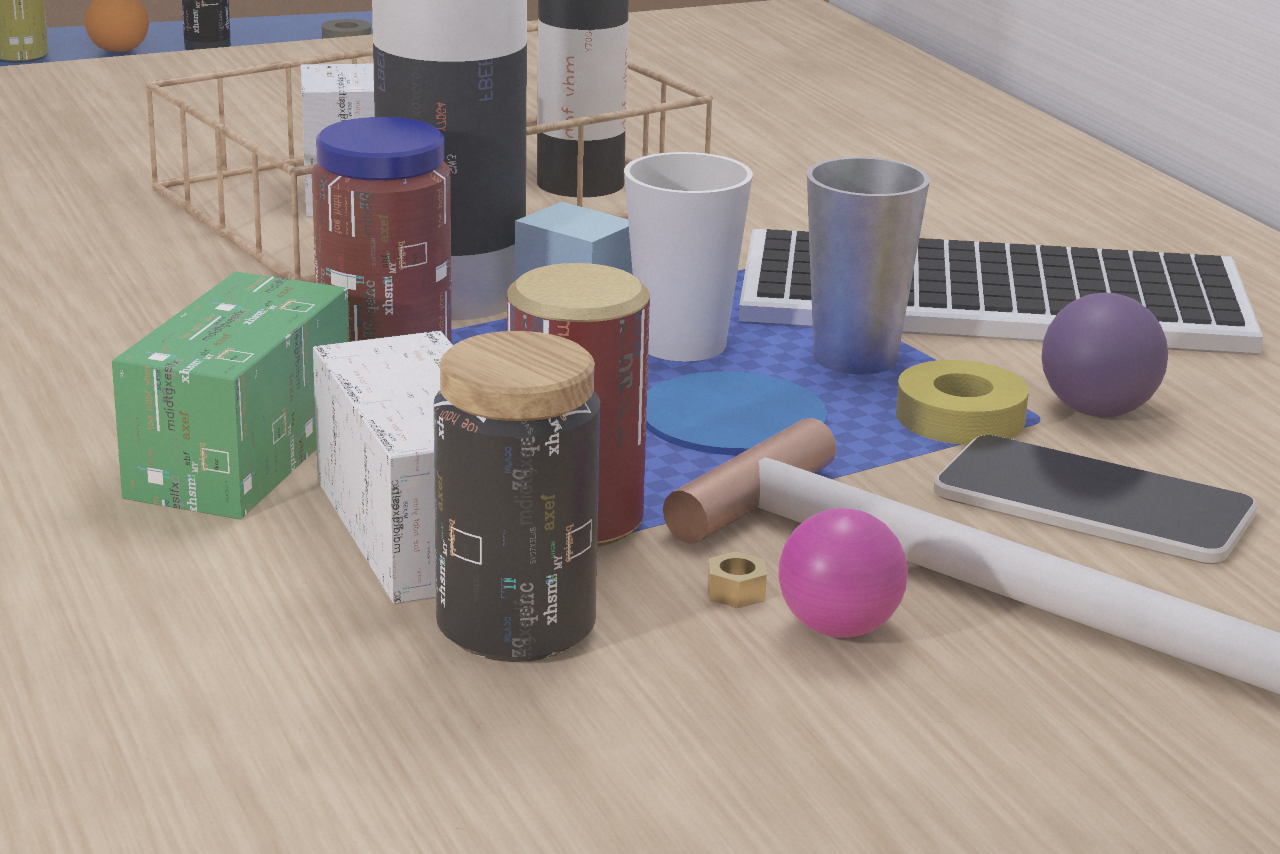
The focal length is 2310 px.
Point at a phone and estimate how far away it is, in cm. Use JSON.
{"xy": [1098, 498], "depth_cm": 113.6}
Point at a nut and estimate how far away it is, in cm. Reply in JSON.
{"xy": [737, 579], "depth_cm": 103.9}
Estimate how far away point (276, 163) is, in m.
1.370
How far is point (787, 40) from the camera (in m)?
1.933
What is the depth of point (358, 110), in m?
1.478
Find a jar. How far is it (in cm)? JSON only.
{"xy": [516, 495], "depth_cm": 95.5}
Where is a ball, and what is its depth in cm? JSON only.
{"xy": [843, 572], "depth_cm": 98.8}
